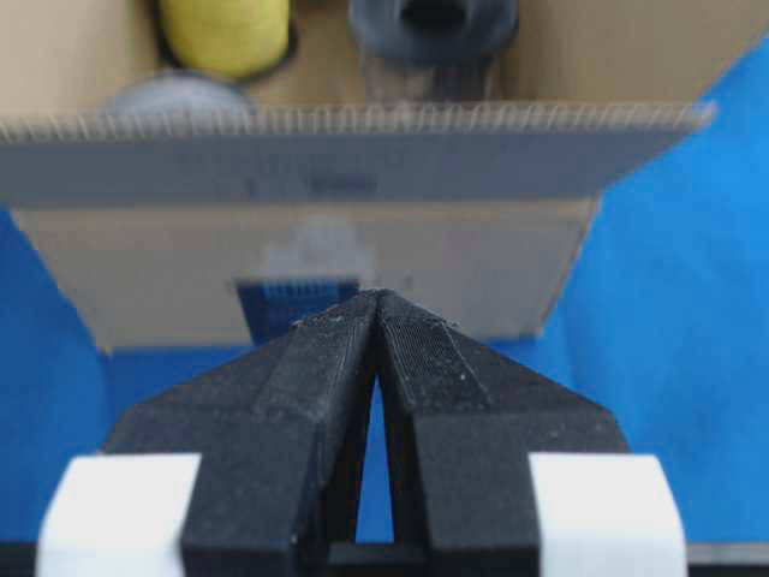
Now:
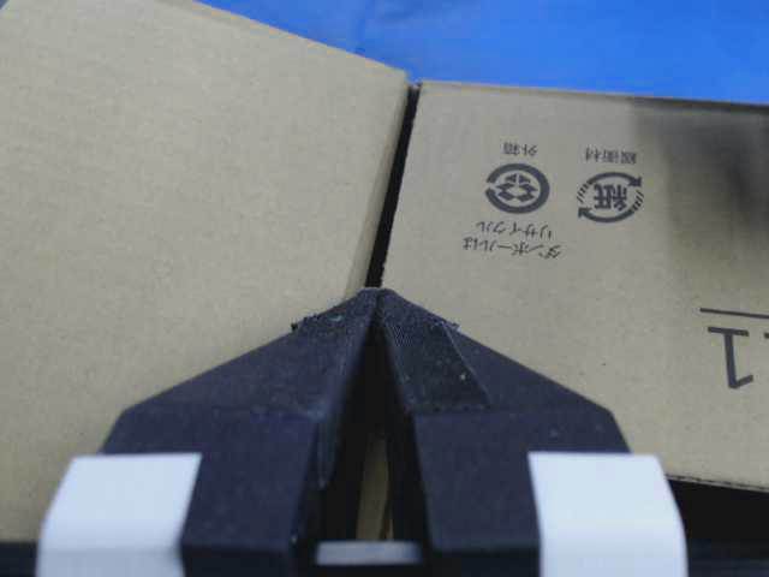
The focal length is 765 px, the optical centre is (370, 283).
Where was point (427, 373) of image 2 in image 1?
on the gripper
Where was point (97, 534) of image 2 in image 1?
moved
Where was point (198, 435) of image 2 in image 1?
on the gripper
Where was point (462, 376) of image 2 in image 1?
on the gripper
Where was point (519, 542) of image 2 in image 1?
on the gripper
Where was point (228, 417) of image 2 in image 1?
on the gripper
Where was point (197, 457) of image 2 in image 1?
on the gripper
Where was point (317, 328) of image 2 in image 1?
on the gripper
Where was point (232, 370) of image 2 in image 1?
on the gripper
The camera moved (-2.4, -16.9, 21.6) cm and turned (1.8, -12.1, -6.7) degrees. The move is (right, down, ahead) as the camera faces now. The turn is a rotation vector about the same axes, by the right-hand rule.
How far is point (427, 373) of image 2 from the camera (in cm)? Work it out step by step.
Match in image 1: it moves with the camera, so can't triangulate
Depth ≈ 9.3 cm
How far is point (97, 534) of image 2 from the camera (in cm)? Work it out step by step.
Match in image 1: it moved, so can't triangulate
Depth ≈ 6.3 cm
